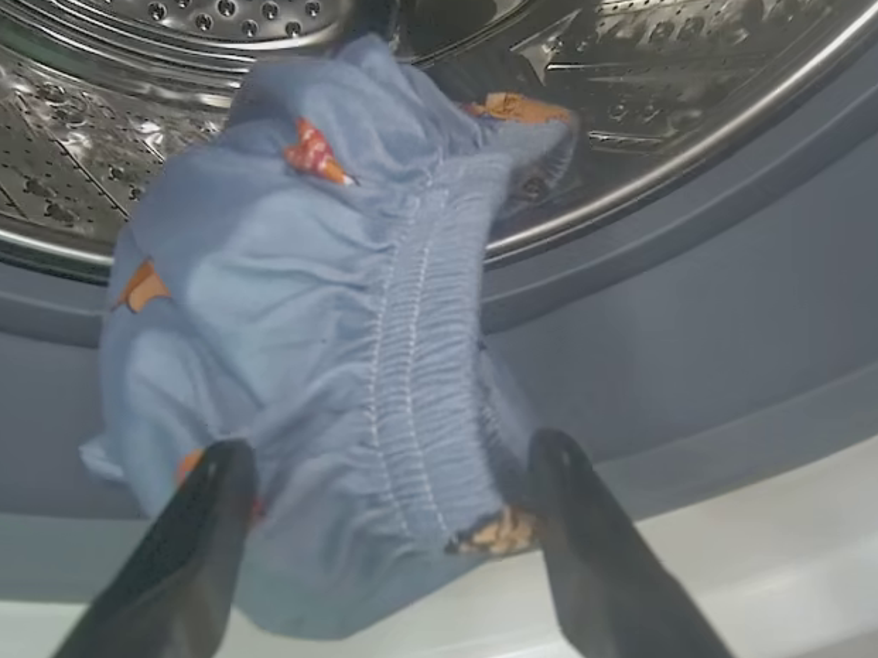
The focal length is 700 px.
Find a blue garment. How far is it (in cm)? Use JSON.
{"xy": [294, 278], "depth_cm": 11.1}
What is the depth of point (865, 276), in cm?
12.8
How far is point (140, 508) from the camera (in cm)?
11.9
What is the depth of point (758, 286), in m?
0.14
